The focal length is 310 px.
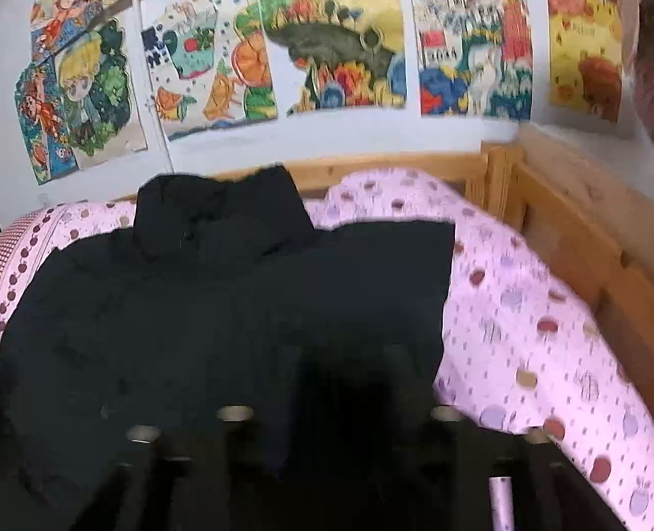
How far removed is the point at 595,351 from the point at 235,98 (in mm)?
674

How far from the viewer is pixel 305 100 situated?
0.550 meters

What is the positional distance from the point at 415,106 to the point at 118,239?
22.18 inches

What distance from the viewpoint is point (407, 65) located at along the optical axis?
1.622ft

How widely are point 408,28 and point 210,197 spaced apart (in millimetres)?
472

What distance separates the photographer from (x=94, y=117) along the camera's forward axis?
54.3 centimetres

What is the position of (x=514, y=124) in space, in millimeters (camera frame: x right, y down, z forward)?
(397, -306, 531)

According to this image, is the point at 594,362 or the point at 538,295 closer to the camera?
the point at 594,362

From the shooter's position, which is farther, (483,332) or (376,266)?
(376,266)

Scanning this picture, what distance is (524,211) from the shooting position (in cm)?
51.2

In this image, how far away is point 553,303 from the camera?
0.699ft

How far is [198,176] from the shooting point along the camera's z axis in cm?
38.5

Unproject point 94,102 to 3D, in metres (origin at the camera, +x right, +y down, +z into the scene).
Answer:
(-0.562, -0.397, 0.520)

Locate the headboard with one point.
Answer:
[386, 163]

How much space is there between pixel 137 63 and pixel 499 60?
75.8 centimetres

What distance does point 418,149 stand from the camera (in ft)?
1.937

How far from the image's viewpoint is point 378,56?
0.488m

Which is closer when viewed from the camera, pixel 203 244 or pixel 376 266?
pixel 376 266
